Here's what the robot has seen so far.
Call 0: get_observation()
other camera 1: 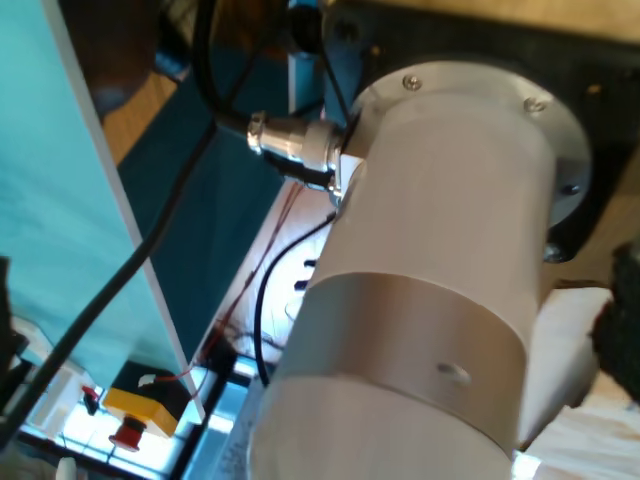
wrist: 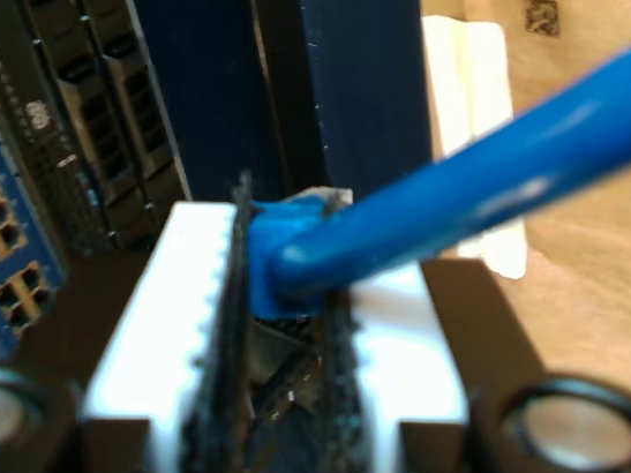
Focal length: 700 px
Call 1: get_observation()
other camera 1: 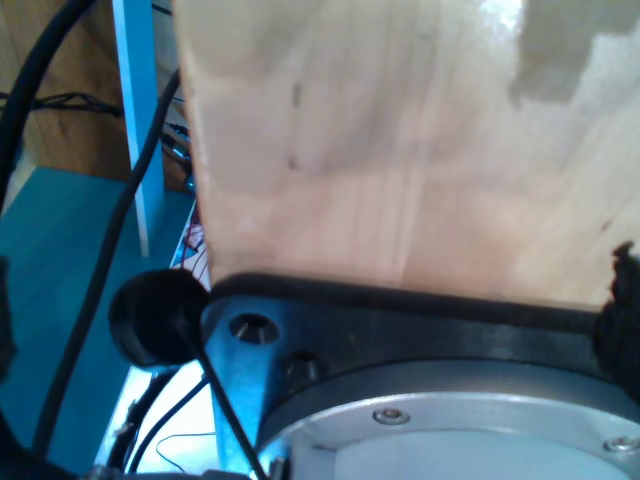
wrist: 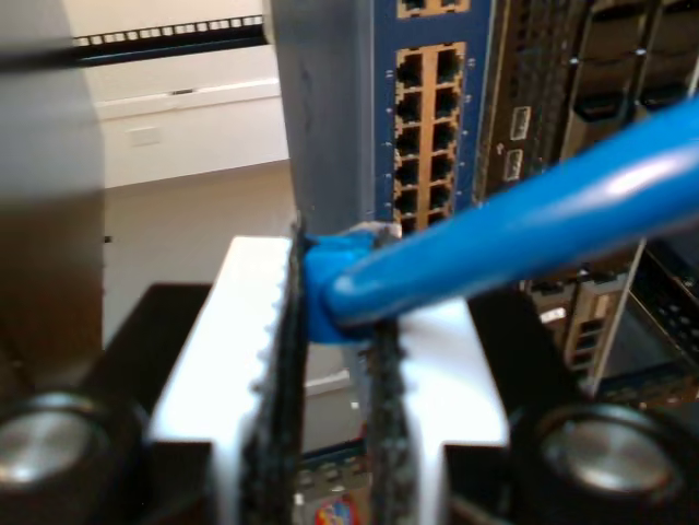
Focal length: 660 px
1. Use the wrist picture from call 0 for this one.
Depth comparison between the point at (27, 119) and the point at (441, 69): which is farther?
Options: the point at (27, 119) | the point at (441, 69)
the point at (441, 69)
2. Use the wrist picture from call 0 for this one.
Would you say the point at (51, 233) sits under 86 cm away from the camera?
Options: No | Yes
Yes
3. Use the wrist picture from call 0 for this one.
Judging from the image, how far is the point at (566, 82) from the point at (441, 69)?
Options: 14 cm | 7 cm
7 cm
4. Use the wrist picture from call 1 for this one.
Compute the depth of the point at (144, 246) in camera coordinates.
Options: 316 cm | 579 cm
316 cm
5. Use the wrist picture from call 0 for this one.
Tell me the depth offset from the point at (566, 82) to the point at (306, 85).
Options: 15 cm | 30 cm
15 cm
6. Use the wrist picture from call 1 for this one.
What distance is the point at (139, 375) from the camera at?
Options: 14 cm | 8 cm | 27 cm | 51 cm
8 cm
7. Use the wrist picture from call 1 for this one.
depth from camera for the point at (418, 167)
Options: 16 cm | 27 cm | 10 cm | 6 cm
27 cm
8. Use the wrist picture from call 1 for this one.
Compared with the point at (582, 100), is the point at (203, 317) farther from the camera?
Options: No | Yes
No
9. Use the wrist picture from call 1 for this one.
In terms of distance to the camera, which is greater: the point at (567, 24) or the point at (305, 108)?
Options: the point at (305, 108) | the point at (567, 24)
the point at (305, 108)
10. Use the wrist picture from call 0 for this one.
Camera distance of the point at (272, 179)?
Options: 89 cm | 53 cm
53 cm
